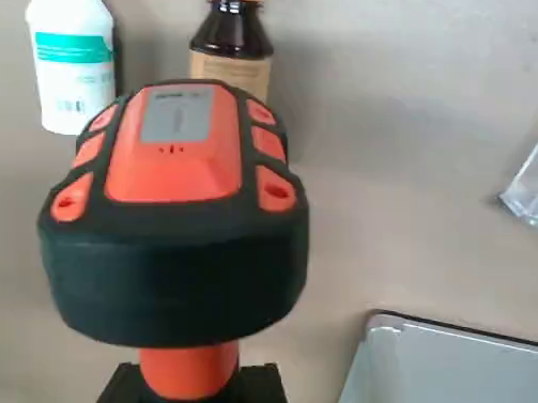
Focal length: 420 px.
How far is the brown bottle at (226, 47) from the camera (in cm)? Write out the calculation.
True size ~ 4.2 cm
Edge pixels: (189, 47), (272, 47)
Apparent size = 272 - 189 = 83 px
Depth = focal length * true size / apparent size = 420 * 4.2 / 83 = 21.3 cm
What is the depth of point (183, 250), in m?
0.073
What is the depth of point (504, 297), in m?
0.278
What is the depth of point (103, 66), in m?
0.233
